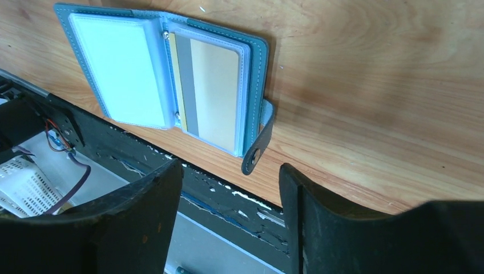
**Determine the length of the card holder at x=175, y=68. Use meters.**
0.166 m.

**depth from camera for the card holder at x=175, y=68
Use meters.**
0.176 m.

